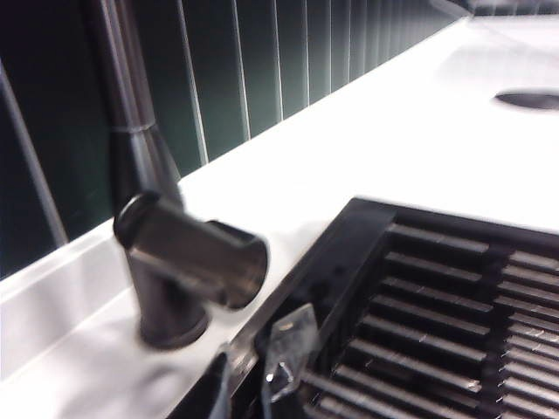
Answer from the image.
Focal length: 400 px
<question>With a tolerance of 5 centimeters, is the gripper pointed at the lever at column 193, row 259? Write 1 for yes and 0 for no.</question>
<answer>1</answer>
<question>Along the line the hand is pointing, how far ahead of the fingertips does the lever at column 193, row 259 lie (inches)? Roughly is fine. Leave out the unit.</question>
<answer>3</answer>
